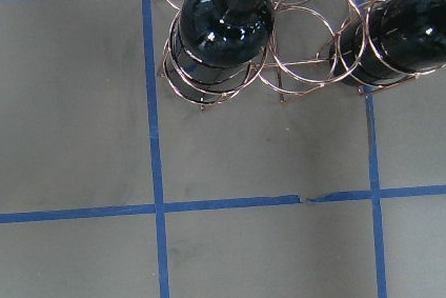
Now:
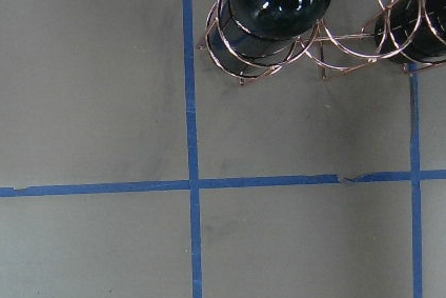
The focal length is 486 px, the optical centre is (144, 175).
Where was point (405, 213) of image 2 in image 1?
[367, 231]
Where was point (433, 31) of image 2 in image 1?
[378, 56]
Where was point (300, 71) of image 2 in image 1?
[258, 95]
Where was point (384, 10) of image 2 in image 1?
[334, 35]
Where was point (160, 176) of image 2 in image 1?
[126, 201]
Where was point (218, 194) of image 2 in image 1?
[183, 217]
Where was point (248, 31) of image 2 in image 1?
[199, 60]
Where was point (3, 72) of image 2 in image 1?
out of view
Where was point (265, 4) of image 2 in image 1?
[210, 35]
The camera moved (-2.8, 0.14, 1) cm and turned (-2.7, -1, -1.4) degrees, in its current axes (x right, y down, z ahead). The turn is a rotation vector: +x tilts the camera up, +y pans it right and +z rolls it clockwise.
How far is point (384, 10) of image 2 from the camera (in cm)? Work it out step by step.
Match in image 1: (334, 35)
Lens distortion: small
With the camera's turn undone = (334, 35) rotated by (2.7, 1, 1.4) degrees = (350, 14)
Disparity in x = 350 - 384 = -34 px
Pixels from centre = 350 - 144 = 206 px
Depth = (focal length · move right - pixels from centre · move ahead) / disparity = (486 · (-2.8) - 206 · 1) / (-34) = (-1360.8 - 206) / (-34) = -1566.8 / (-34) = 46.1 cm
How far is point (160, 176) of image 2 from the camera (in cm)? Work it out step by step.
Match in image 1: (126, 201)
Lens distortion: small
With the camera's turn undone = (126, 201) rotated by (2.7, 1, 1.4) degrees = (134, 178)
Disparity in x = 134 - 160 = -26 px
Pixels from centre = 134 - 144 = -10 px
Depth = (focal length · move right - pixels from centre · move ahead) / disparity = (486 · (-2.8) - (-10) · 1) / (-26) = (-1360.8 - (-10)) / (-26) = -1350.8 / (-26) = 52.0 cm
